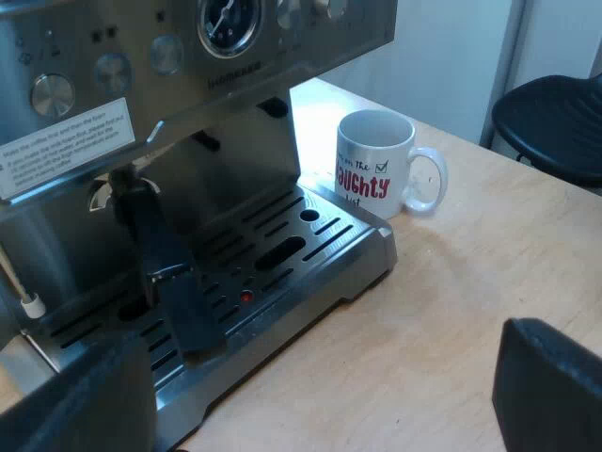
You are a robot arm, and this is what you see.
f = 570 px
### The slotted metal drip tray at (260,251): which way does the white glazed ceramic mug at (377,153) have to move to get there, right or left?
left

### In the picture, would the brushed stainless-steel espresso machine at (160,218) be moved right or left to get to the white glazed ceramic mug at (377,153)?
right

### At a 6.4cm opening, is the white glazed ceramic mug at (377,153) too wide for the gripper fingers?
yes

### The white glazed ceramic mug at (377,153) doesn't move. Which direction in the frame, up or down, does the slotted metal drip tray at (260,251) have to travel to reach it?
up

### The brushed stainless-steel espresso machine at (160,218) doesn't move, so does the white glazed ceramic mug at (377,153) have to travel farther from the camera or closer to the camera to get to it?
closer

